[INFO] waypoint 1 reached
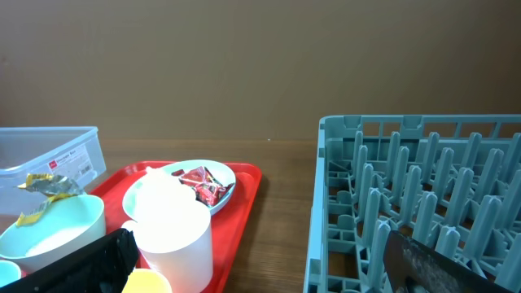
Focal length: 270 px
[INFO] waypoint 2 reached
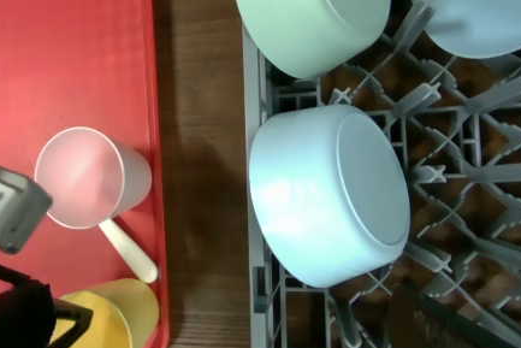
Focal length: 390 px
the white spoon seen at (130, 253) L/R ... Left.
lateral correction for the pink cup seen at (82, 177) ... Left.
